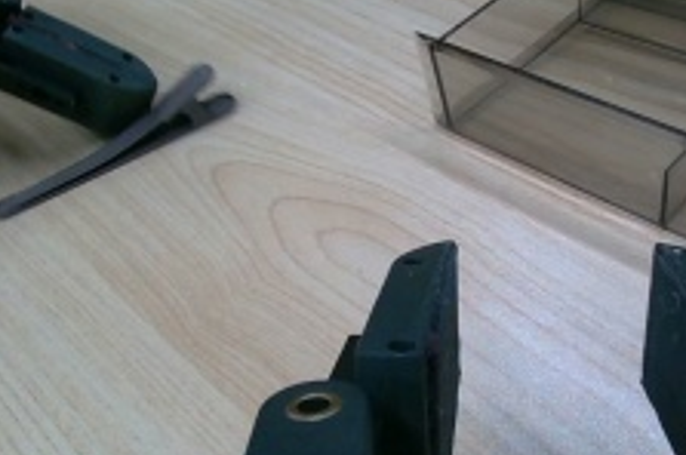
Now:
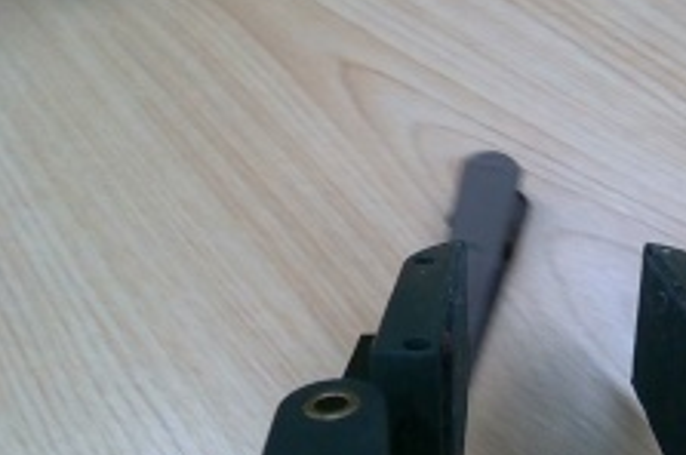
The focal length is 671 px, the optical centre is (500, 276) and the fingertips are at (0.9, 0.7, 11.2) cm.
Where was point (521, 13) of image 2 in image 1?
[280, 69]
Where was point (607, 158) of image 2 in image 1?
[321, 149]
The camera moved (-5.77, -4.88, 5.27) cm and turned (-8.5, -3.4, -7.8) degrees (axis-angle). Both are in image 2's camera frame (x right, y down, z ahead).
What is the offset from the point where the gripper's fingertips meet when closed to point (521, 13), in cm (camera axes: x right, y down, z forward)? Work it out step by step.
In image 1: (280, 69)
Lens distortion: small
Without the rotation = (280, 69) rotated by (8.5, 3.4, 7.8) degrees = (349, -69)
Shift in x = 349 - 521 = -172 px
Pixels from centre = 349 - 500 = -151 px
Depth = (focal length * move right - pixels from centre * move ahead) / shift = (671 * (-5.77) - (-151) * 5.27) / (-172) = (-3871.67 - (-795.77)) / (-172) = -3075.9 / (-172) = 17.9 cm
Right of the camera = (x - centre x) * depth / focal length = (521 - 500) * 17.9 / 671 = 0.6 cm
Down from the camera = (y - centre y) * depth / focal length = (13 - 276) * 17.9 / 671 = -7.0 cm
Offset = (right, down, depth) - fingertips = (0.6, -7.0, 17.9) - (0.9, 0.7, 11.2) = (-0.3, -7.7, 6.7) cm
Between the fingers? no
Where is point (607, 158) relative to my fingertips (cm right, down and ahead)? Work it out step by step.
In image 1: (321, 149)
Lens distortion: small
Without the rotation = (321, 149) rotated by (8.5, 3.4, 7.8) degrees = (383, 23)
Shift in x = 383 - 607 = -224 px
Pixels from centre = 383 - 500 = -117 px
Depth = (focal length * move right - pixels from centre * move ahead) / shift = (671 * (-5.77) - (-117) * 5.27) / (-224) = (-3871.67 - (-616.59)) / (-224) = -3255.08 / (-224) = 14.5 cm
Right of the camera = (x - centre x) * depth / focal length = (607 - 500) * 14.5 / 671 = 2.3 cm
Down from the camera = (y - centre y) * depth / focal length = (158 - 276) * 14.5 / 671 = -2.5 cm
Offset = (right, down, depth) - fingertips = (2.3, -2.5, 14.5) - (0.9, 0.7, 11.2) = (1.4, -3.2, 3.3) cm
Between the fingers? no
